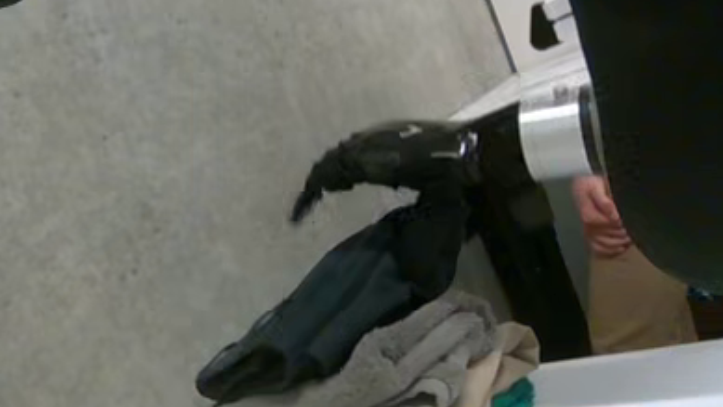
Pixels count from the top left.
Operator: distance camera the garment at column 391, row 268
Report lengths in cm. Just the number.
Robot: 58.2
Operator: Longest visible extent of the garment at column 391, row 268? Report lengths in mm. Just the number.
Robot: 256
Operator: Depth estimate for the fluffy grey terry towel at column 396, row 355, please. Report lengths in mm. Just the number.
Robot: 515
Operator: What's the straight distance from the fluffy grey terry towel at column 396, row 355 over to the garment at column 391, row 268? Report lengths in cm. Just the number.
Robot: 8.5
